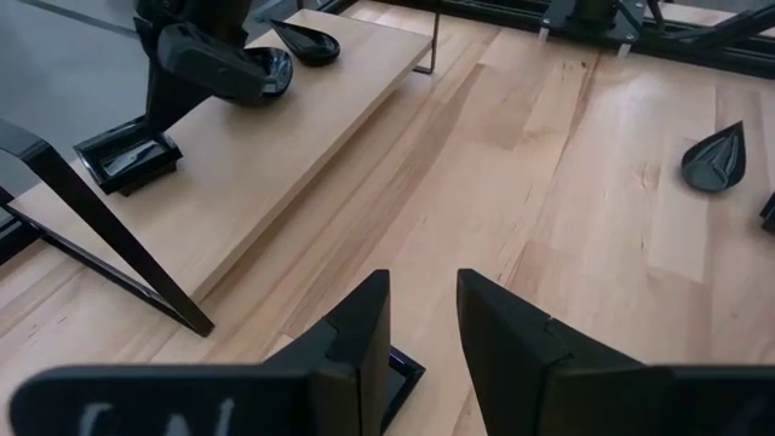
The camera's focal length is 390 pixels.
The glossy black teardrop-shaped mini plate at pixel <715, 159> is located 16.0 in from the end effector's fingertips.
